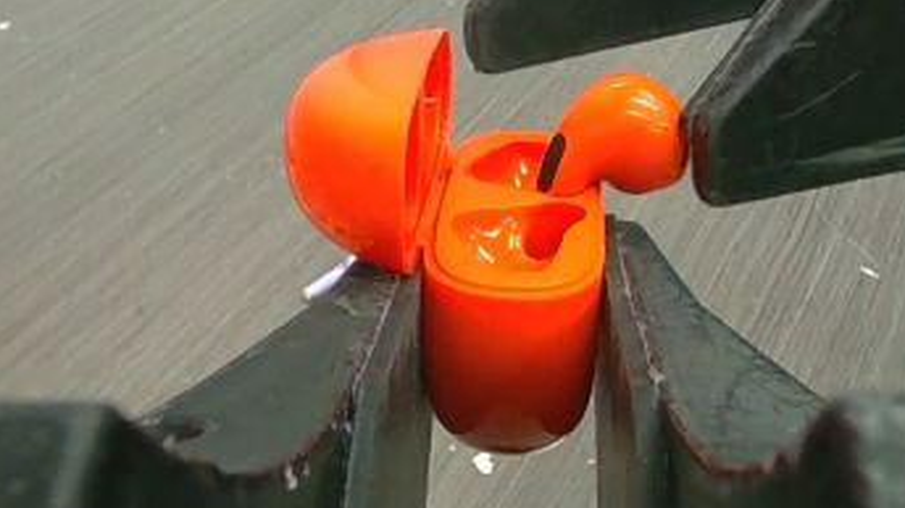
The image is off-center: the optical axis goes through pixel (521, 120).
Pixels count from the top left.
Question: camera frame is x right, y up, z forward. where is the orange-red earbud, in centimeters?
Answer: (1.2, -0.2, 12.6)

